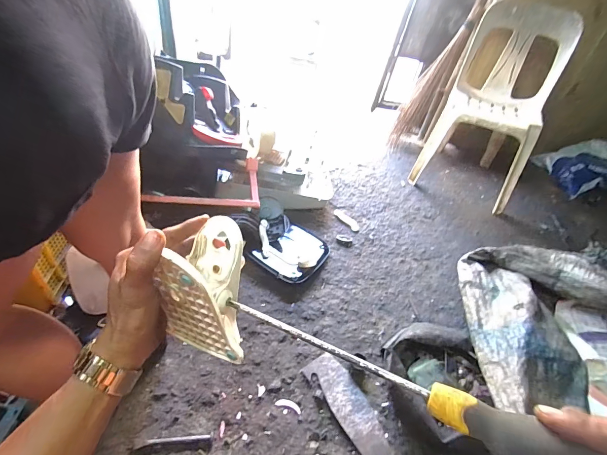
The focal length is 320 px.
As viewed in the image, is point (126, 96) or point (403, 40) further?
point (403, 40)

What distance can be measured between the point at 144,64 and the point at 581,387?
3.490ft

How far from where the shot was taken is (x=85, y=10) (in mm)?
335

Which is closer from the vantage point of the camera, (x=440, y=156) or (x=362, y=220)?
(x=362, y=220)

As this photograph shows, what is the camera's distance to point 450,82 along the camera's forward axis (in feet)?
5.638

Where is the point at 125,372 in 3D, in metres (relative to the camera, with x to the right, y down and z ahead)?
(-0.162, 0.132, 0.294)

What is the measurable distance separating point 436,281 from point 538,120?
836 mm

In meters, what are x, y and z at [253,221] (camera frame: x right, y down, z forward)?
(-0.176, -0.023, 1.143)

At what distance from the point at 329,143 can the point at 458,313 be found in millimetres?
1079

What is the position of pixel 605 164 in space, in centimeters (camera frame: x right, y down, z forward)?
(150.7, -31.6, 164.4)

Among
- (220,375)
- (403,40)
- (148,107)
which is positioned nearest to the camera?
(148,107)

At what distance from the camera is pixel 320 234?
4.253 ft

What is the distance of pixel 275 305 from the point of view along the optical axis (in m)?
1.043

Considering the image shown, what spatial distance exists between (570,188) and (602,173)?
143mm

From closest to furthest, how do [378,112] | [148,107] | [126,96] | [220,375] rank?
[126,96], [148,107], [220,375], [378,112]

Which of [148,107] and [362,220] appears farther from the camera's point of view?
[362,220]

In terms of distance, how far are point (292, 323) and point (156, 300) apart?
0.772m

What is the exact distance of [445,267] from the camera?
1.253m

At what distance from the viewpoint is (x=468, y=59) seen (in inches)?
61.05

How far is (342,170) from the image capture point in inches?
64.86

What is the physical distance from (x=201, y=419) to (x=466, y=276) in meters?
0.860

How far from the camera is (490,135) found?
1.781 metres

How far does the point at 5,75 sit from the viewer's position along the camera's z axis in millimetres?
303
